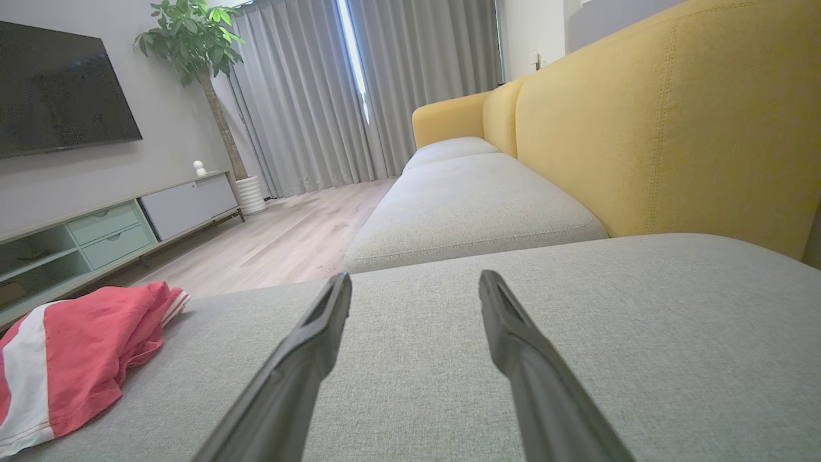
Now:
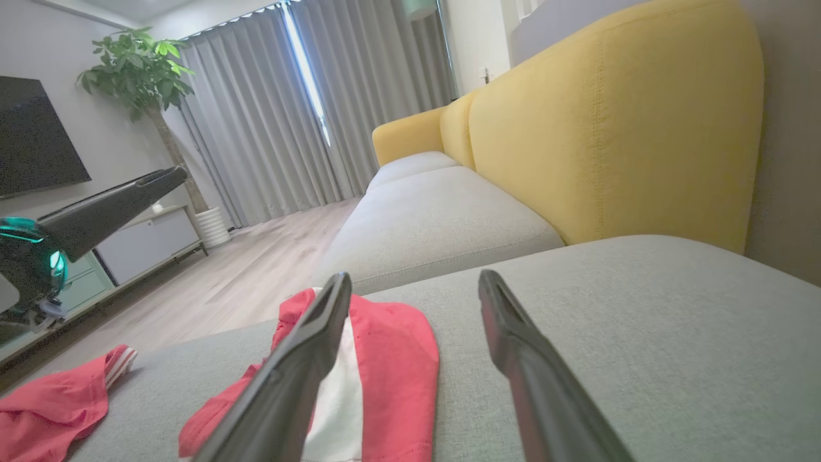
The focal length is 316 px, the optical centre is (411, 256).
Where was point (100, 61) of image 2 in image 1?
[157, 24]
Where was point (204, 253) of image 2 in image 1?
[241, 219]
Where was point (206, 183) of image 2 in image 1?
[247, 151]
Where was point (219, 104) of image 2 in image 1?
[265, 74]
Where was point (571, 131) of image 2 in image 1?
[631, 121]
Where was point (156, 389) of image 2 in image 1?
[209, 329]
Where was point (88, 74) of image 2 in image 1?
[145, 36]
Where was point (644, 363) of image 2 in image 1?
[696, 349]
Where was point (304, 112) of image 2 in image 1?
[346, 88]
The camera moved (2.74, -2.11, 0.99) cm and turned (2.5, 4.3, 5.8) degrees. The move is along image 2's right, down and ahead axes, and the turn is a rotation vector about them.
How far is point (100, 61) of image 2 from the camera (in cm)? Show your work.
In image 1: (157, 24)
Lens distortion: too large to triangulate
Depth ≈ 248.6 cm
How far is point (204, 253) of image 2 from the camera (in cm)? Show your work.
In image 1: (241, 219)
Lens distortion: small
Corrected for the turn = (241, 219) rotated by (-2.5, -4.3, -5.8) degrees = (207, 251)
Parallax in x = 207 - 204 = 3 px, too small to triangulate
Depth ≈ 297.1 cm
